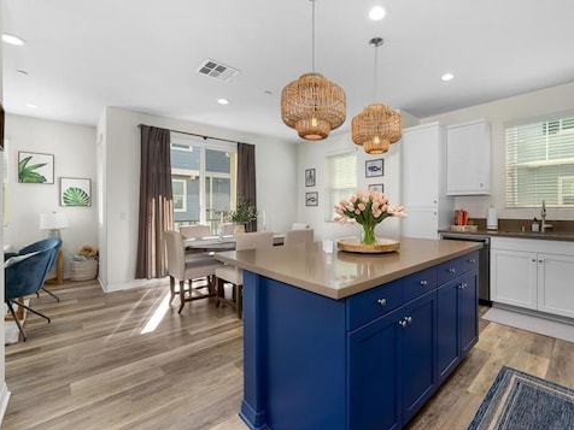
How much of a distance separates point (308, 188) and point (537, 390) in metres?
5.31

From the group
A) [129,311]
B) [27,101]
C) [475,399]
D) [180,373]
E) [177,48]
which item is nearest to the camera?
[475,399]

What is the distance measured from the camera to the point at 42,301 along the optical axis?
4.47 m

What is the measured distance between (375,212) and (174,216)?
4346 mm

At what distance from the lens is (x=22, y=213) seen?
5.45m

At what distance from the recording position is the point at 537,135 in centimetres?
341

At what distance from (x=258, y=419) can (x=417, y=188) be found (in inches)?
139

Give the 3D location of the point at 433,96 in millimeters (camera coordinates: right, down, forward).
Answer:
(2042, -1634, 3819)

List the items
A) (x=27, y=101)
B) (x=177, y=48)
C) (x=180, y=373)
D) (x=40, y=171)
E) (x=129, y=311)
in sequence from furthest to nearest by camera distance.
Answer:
(x=40, y=171) → (x=27, y=101) → (x=129, y=311) → (x=177, y=48) → (x=180, y=373)

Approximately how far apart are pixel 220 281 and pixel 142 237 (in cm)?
165

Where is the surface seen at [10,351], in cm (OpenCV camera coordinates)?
(-239, 119, 299)

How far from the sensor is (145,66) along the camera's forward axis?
3.40m

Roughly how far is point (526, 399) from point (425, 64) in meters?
3.07

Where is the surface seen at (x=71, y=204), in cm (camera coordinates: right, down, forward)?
(-374, -21, 582)

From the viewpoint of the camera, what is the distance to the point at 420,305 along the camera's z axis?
1.64 meters

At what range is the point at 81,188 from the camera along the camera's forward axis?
590 centimetres

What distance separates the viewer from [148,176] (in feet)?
16.7

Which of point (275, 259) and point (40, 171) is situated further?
point (40, 171)

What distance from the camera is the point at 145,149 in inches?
199

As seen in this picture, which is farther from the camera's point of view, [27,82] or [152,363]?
[27,82]

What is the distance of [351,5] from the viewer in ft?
6.98

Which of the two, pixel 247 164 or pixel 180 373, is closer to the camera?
pixel 180 373

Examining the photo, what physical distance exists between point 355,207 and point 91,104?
14.8ft
